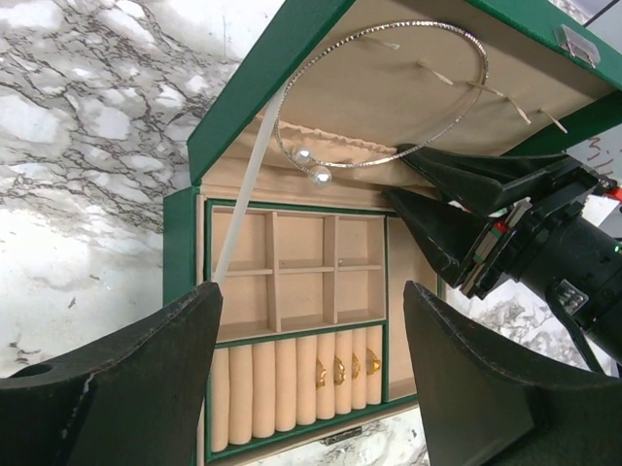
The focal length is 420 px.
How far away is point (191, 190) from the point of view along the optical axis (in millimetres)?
249

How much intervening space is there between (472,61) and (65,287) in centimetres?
26.3

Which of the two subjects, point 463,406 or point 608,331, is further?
point 608,331

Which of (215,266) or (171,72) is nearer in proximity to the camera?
(215,266)

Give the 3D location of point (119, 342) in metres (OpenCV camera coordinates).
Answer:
(-0.041, 0.024, 0.092)

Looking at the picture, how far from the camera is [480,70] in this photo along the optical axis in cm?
20.6

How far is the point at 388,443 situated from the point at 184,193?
31.2 cm

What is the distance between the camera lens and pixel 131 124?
287 millimetres

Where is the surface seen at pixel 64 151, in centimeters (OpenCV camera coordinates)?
(-15.1, -5.0, 26.5)

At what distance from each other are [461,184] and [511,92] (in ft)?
0.19

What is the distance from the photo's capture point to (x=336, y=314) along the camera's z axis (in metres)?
0.31

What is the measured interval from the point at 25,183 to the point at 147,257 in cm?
8.1

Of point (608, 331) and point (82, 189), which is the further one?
point (82, 189)

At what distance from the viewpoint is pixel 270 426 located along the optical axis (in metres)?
0.27

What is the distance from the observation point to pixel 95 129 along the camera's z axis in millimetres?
275

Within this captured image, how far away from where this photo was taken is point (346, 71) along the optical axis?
193mm

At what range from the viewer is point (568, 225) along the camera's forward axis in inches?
9.71

